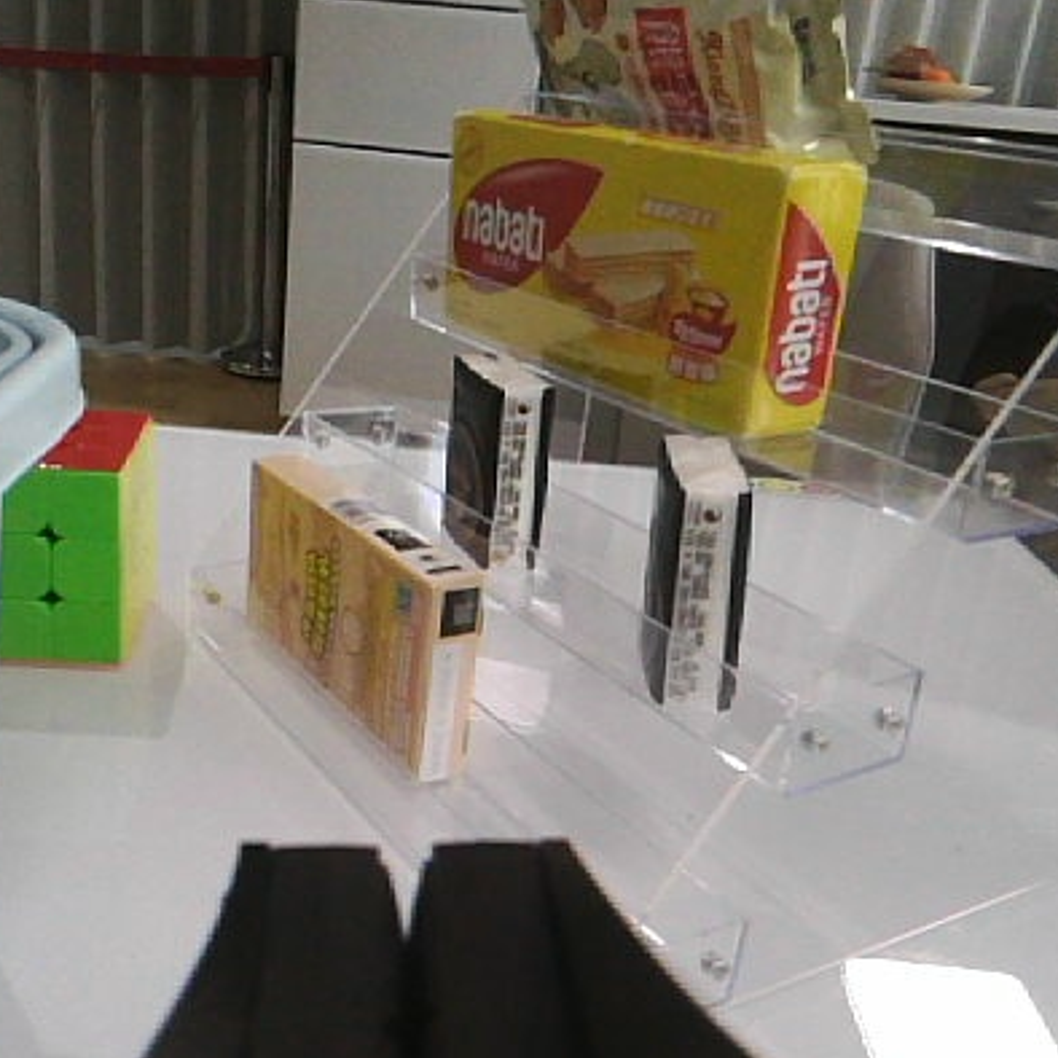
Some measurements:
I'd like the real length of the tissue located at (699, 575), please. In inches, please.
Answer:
3.3 inches
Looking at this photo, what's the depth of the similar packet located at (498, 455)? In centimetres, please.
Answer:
49.6 centimetres
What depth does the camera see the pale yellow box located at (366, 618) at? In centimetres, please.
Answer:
51.3 centimetres
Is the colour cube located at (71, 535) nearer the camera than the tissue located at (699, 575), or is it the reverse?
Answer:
the tissue
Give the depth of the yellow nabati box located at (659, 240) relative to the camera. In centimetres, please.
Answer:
47.4 centimetres
